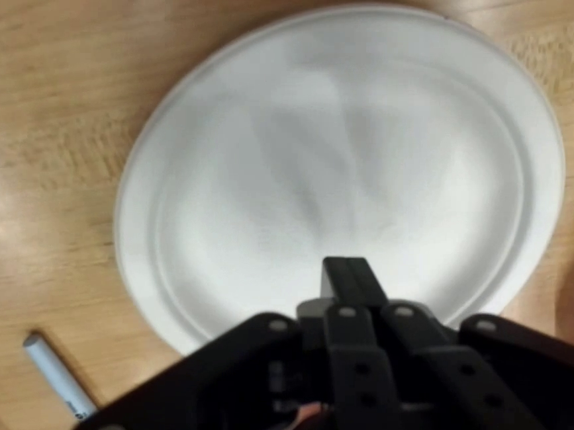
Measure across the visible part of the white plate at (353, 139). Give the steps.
Real size ≈ 15.1 cm
Opposite edges: (118, 195), (562, 147)
Size in the image = √((562 - 118)² + (195 - 147)²) = 447 px
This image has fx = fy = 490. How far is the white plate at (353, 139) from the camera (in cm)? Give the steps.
Distance from the camera = focal length · real size / size in the image = 490 · 15.1 / 447 = 16.6 cm
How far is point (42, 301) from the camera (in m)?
0.201
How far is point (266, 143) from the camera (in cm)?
16.3
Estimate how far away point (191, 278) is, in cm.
19.1
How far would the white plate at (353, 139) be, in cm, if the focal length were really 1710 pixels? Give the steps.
Distance from the camera = focal length · real size / size in the image = 1710 · 15.1 / 447 = 57.8 cm
